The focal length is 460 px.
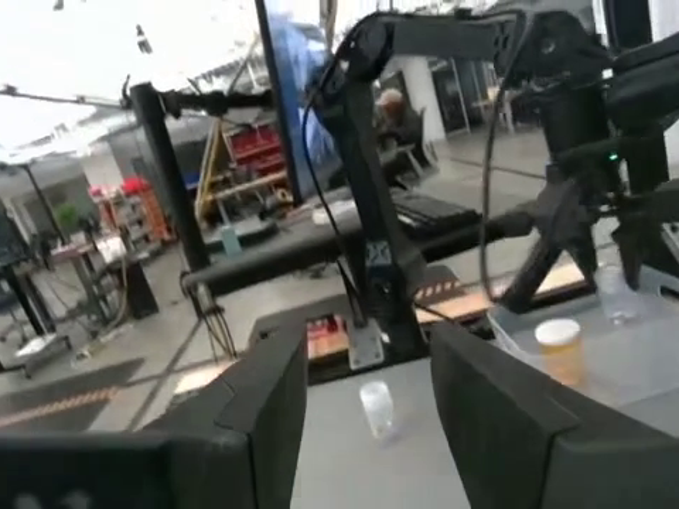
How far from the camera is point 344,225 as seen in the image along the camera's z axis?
87.4 cm

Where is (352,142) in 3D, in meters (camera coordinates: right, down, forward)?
(0.016, -0.141, 0.576)

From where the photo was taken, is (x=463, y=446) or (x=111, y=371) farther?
(x=111, y=371)

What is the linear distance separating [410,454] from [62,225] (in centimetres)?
472.1

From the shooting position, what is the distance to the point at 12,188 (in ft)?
13.619

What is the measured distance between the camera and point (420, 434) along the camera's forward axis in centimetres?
50.9

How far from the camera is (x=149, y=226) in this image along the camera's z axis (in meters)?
4.493

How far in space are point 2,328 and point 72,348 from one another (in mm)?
824

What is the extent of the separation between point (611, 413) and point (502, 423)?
0.049 feet

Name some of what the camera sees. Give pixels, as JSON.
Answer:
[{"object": "clear bottle", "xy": [378, 410]}]

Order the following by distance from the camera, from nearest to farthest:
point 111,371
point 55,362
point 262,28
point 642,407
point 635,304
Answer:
point 642,407 < point 635,304 < point 262,28 < point 111,371 < point 55,362

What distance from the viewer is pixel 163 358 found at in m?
3.123

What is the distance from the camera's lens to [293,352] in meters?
0.086

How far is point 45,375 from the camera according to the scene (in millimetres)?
3473

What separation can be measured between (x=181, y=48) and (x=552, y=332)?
14.296 ft

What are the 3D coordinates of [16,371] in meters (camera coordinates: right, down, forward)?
(-2.673, 0.965, 3.675)

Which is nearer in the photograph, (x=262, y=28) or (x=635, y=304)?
(x=635, y=304)

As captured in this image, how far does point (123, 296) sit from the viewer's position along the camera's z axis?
411.6 cm
